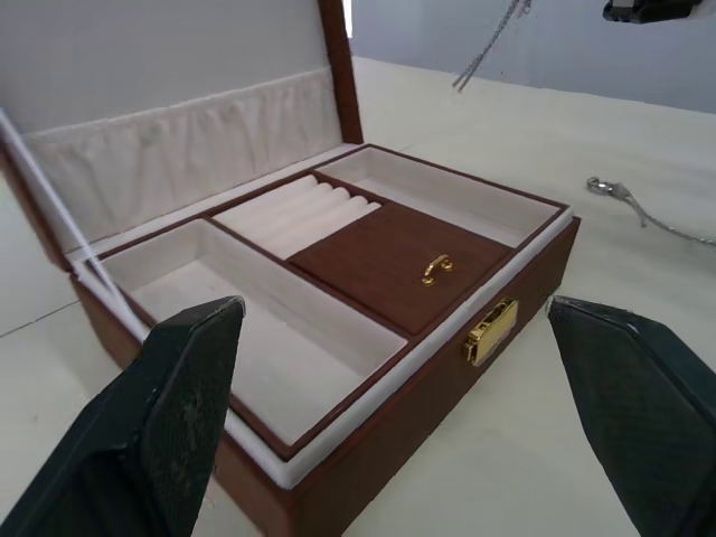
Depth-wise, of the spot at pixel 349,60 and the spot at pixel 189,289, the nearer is the spot at pixel 189,289.
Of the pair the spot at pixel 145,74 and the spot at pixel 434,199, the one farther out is the spot at pixel 434,199.
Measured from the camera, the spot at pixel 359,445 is 142 millimetres away.
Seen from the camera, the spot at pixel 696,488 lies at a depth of 61 millimetres.
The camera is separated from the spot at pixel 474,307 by 183 millimetres.
